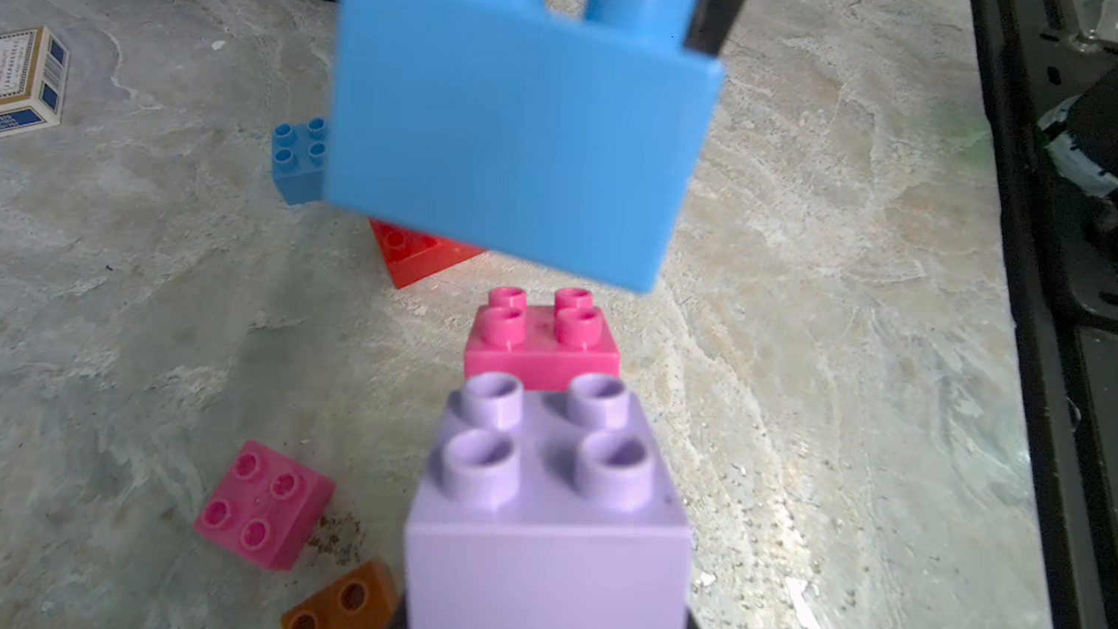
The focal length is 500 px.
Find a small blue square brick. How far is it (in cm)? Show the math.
Position in the image: (299, 157)
Edge pixels: (299, 125), (299, 204)
Apparent size = 204 - 125 = 79 px
Physical size ~ 3.7 cm
Depth = focal length * physical size / apparent size = 500 * 3.7 / 79 = 23.4 cm
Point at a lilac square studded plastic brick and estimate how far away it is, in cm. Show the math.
Position in the image: (549, 536)
Edge pixels: (407, 522), (688, 524)
Apparent size = sqrt((688 - 407)**2 + (524 - 522)**2) = 281 px
Physical size ~ 2.9 cm
Depth = focal length * physical size / apparent size = 500 * 2.9 / 281 = 5.2 cm
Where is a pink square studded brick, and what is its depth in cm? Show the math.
Position in the image: (542, 344)
Edge pixels: (468, 339), (614, 340)
Apparent size = sqrt((614 - 468)**2 + (340 - 339)**2) = 146 px
Physical size ~ 2.7 cm
Depth = focal length * physical size / apparent size = 500 * 2.7 / 146 = 9.2 cm
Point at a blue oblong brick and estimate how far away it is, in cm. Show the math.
Position in the image: (518, 128)
Edge pixels: (337, 37), (701, 147)
Apparent size = sqrt((701 - 337)**2 + (147 - 37)**2) = 380 px
Physical size ~ 4.0 cm
Depth = focal length * physical size / apparent size = 500 * 4.0 / 380 = 5.3 cm
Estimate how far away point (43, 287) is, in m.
0.230
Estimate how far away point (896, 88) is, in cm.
29.7
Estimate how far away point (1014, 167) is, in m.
0.270
